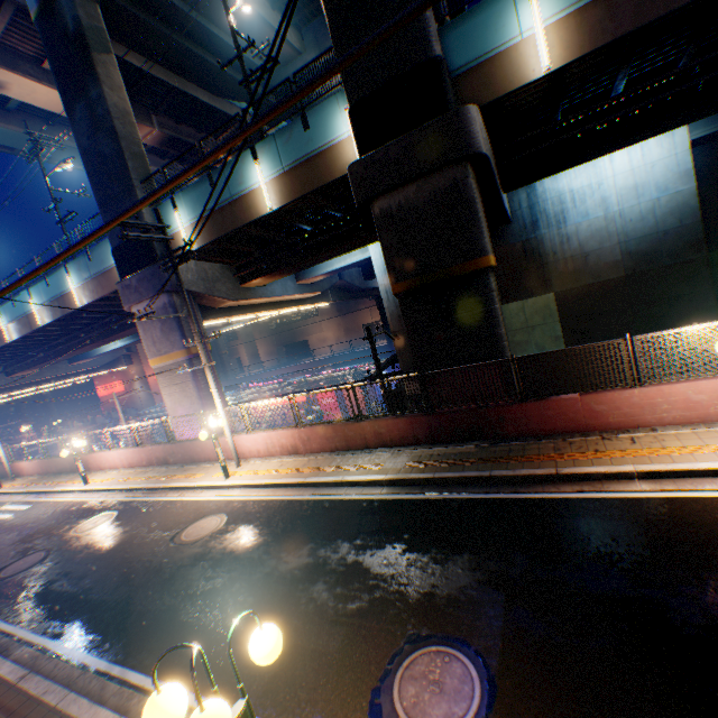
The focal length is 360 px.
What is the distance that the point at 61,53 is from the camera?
16.6 metres

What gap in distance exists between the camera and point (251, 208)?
48.3 feet

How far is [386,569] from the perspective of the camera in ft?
21.4

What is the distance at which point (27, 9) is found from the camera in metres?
18.9

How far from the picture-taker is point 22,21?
64.5 ft

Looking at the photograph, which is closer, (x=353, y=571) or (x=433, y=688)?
(x=433, y=688)

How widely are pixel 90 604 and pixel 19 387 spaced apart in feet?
134

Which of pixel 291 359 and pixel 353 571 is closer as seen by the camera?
pixel 353 571

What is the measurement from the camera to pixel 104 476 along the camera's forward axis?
1834 centimetres

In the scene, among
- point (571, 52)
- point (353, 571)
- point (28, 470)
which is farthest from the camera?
point (28, 470)

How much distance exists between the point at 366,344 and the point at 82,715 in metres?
53.9

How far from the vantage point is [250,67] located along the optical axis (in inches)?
1024

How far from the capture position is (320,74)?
134 cm

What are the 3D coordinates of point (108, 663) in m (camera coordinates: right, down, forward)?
(-4.26, 5.18, 6.10)

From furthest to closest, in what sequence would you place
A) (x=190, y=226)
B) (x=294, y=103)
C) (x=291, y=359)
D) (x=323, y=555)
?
(x=291, y=359) → (x=190, y=226) → (x=323, y=555) → (x=294, y=103)

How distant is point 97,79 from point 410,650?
23447mm

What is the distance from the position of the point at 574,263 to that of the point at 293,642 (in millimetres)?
19244

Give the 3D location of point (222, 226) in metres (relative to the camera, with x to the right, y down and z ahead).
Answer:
(-5.91, -5.77, 15.57)

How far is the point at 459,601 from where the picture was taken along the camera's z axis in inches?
214

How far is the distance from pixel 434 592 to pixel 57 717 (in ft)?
18.6

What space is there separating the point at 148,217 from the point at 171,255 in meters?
5.67

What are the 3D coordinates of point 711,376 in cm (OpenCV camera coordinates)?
(761, 38, 774)
